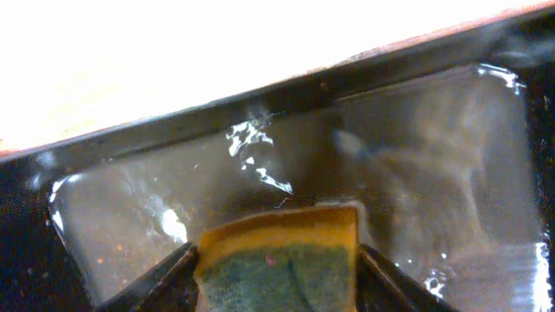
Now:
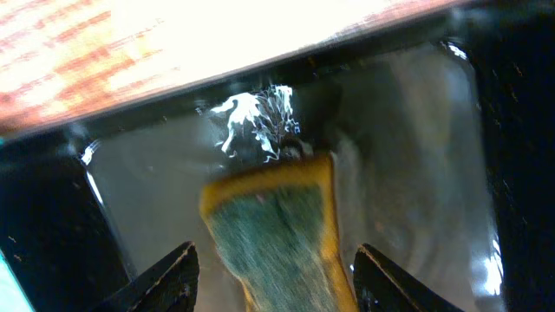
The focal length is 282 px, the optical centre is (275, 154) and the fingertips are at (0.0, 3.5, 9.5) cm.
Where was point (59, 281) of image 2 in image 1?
out of view
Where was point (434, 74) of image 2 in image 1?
[473, 100]
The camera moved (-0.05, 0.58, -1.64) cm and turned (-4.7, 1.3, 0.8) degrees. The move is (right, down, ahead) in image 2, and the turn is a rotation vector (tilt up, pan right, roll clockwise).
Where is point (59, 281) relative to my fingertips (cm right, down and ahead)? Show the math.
Same point in image 1: out of view, so can't triangulate
Estimated depth ≈ 11.4 cm
Right of the camera = (x − centre x) × depth / focal length = (59 − 275) × 11.4 / 282 = -8.7 cm
Down from the camera = (y − centre y) × depth / focal length = (281 − 154) × 11.4 / 282 = 5.1 cm
From the fingertips = (right, down, depth) − fingertips = (-8.7, 5.1, 11.4) − (0.0, 3.5, 9.5) = (-8.7, 1.6, 1.9) cm
Between the fingers? no
